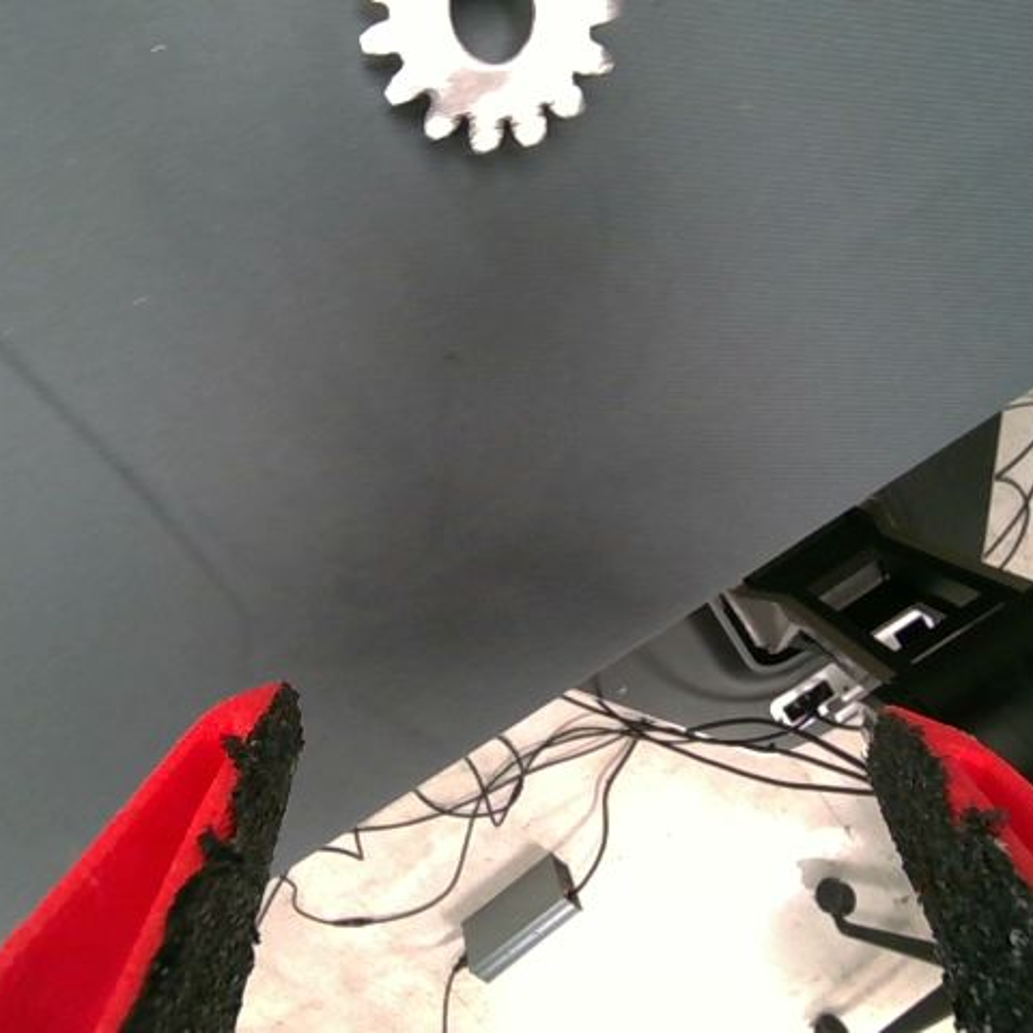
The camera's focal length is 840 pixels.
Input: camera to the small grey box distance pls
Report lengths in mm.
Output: The camera is 1380 millimeters from the small grey box.
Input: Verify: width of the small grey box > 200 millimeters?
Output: nope
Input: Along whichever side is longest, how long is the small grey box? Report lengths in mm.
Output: I'd put the small grey box at 221 millimeters.
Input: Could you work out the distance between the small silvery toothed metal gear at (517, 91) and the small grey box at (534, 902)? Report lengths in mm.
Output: 1425 millimeters
